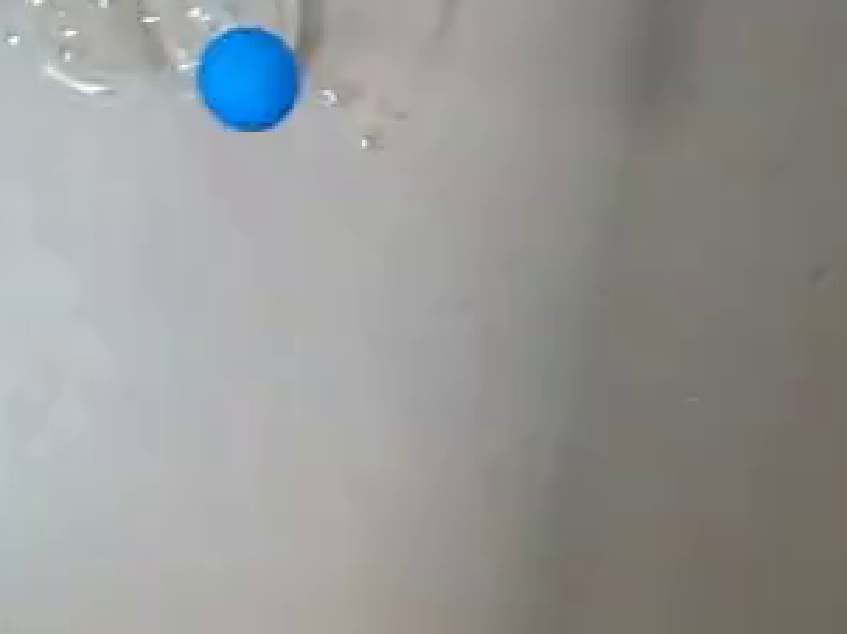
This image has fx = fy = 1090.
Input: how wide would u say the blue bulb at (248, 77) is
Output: 3.3 cm
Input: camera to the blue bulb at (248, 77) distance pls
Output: 35.4 cm
